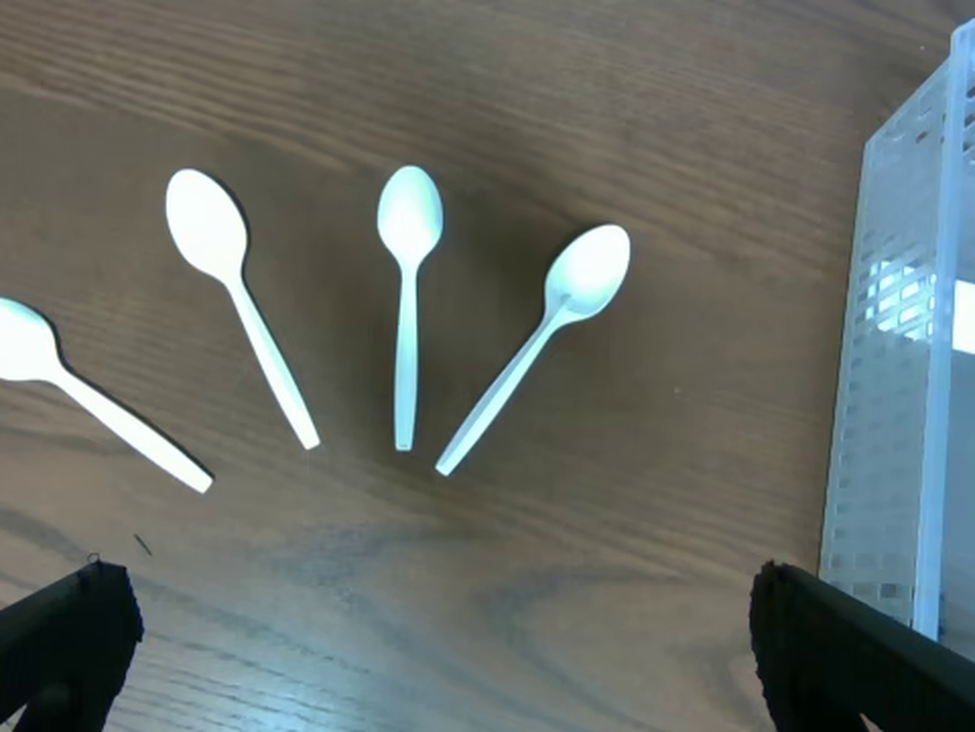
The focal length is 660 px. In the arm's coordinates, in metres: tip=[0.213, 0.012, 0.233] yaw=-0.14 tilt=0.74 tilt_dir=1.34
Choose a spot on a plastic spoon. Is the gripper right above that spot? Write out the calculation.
Plastic spoon: at (208, 224)
Spot straight below the gripper: (395, 572)
Error right in the image: about -0.107 m
Error up in the image: about 0.181 m
Image right, in the arm's axes = (cos(yaw), sin(yaw)) = (cos(-0.14), sin(-0.14)) = (0.990, -0.140)
Image up, in the arm's axes = (-sin(yaw), cos(yaw)) = (0.140, 0.990)
Move = error right * image right + error up * image up = -0.107 * (0.990, -0.140) + 0.181 * (0.140, 0.990) = (-0.081, 0.194) m
New position = tip + move = (0.213, 0.012) + (-0.081, 0.194) = (0.132, 0.206) m
Distance to move = sqrt((-0.081)^2 + 0.194^2) = 0.210 m
Lined up (within 0.02 m)? 0.210 >= 0.02, so no
